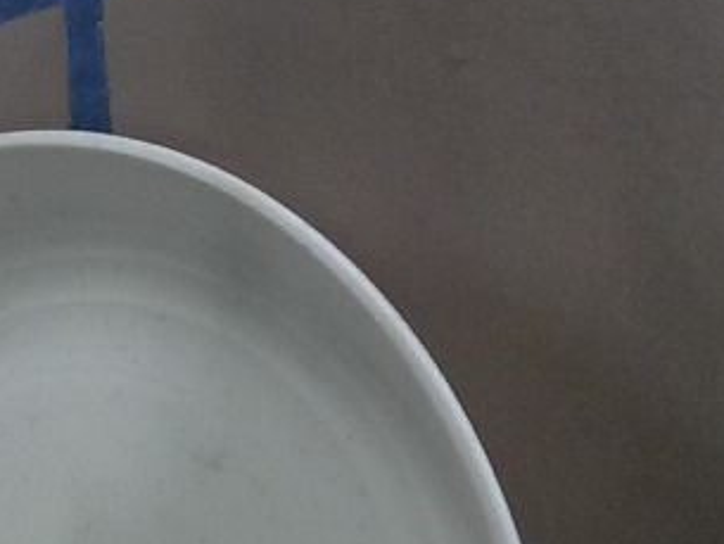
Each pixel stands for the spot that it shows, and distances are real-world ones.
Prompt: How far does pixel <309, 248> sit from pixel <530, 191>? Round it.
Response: Measured in 3D, the distance from pixel <530, 191> to pixel <309, 248> is 4cm.

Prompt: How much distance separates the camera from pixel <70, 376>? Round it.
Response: In camera coordinates, pixel <70, 376> has a depth of 22cm.

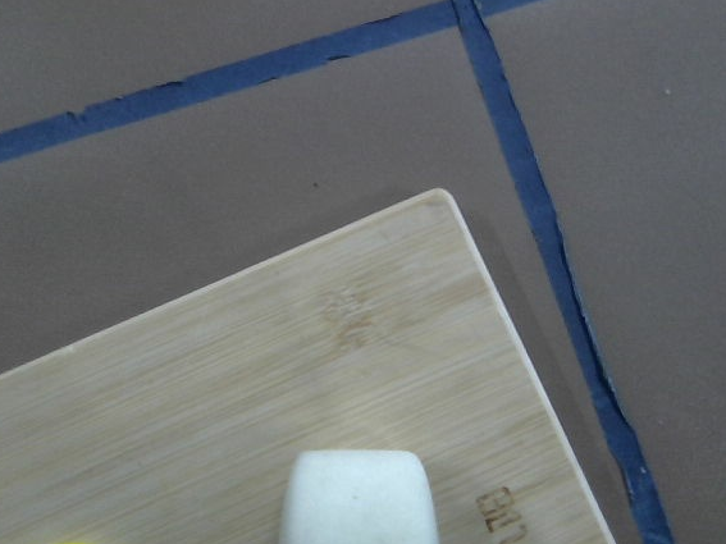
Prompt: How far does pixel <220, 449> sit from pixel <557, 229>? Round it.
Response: Measured in 3D, the distance from pixel <557, 229> to pixel <220, 449> is 12cm.

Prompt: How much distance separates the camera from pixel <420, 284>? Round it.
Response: In camera coordinates, pixel <420, 284> has a depth of 17cm.

